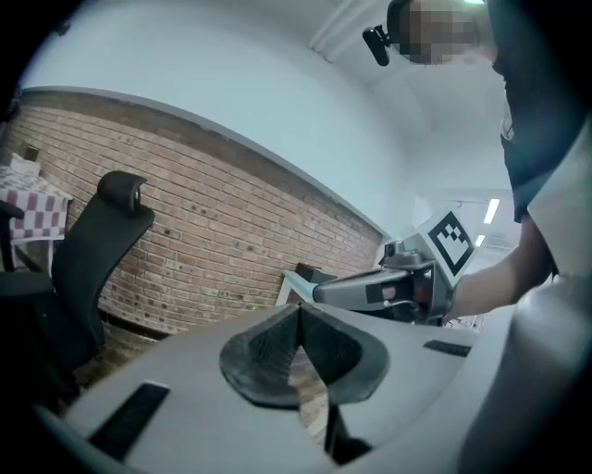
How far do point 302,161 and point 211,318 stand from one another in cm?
120.3

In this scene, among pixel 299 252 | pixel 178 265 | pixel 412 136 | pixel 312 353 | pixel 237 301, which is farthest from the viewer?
pixel 412 136

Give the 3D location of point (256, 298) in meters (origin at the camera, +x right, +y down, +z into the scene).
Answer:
(-0.292, 0.452, 0.921)

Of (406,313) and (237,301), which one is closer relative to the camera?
(406,313)

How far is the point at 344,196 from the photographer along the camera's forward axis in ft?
3.465

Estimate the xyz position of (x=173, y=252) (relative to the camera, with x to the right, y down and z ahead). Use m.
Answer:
(-0.707, 0.099, 0.639)

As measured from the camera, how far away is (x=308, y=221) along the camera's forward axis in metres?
1.068

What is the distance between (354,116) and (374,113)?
1.553 ft

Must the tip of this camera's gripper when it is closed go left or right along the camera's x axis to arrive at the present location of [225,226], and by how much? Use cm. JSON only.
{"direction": "left", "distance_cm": 44.1}

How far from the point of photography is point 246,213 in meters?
0.836

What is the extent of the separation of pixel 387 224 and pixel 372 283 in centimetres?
164.5

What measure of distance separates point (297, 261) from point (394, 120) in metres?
2.397

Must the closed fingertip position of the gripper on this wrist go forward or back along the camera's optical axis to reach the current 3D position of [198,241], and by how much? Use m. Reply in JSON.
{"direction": "forward", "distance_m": 0.599}

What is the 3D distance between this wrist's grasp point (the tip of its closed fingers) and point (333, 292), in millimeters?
41

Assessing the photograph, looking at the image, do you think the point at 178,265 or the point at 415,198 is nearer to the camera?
the point at 178,265

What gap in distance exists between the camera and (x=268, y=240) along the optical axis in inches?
36.50

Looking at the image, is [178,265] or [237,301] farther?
[237,301]

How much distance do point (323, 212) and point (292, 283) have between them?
614 millimetres

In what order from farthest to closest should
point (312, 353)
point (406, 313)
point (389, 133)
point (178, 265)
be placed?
point (389, 133) → point (178, 265) → point (406, 313) → point (312, 353)

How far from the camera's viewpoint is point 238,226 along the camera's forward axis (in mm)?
818

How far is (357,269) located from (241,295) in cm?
119.7

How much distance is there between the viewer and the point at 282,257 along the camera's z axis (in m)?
0.991

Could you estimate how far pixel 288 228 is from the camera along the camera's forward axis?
3.245 ft

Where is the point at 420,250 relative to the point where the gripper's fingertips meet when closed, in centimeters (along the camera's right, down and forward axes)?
(12.3, -3.7, 1.1)

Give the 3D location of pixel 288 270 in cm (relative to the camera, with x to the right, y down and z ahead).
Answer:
(-7.3, 26.9, 102.3)

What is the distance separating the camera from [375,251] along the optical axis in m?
1.610

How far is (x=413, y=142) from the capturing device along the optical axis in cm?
157.7
